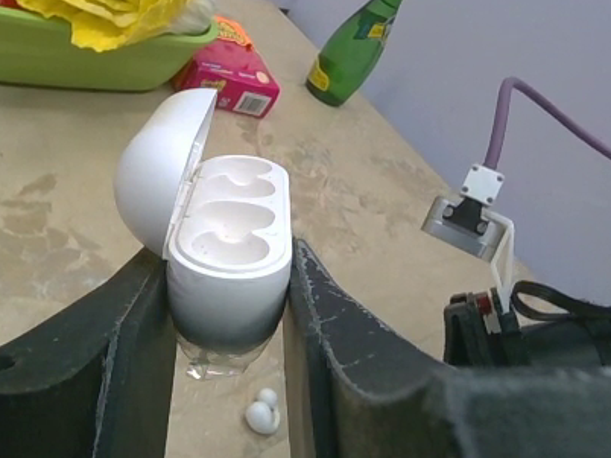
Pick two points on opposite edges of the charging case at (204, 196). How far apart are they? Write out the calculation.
Real size ≈ 5.0 cm
Endpoints: (160, 107), (273, 333)
Size in the image = √((273 - 160)² + (333 - 107)²) = 253 px
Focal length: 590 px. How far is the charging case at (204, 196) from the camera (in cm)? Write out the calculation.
Distance from the camera = focal length × real size / size in the image = 590 × 5.0 / 253 = 11.7 cm
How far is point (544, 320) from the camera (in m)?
0.316
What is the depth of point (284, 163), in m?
0.605
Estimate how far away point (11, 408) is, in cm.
4.3
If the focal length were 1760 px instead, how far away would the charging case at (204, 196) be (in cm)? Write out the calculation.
Distance from the camera = focal length × real size / size in the image = 1760 × 5.0 / 253 = 34.8 cm
